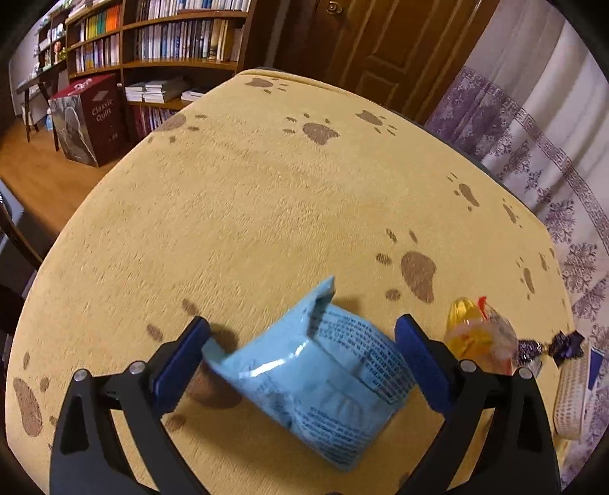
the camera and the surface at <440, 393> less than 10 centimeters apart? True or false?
True.
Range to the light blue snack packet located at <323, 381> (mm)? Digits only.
88
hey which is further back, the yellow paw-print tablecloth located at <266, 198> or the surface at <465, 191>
surface at <465, 191>
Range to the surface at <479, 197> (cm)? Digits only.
27.6
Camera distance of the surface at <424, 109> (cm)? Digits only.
88.5
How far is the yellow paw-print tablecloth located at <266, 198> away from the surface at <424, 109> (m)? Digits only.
1.162
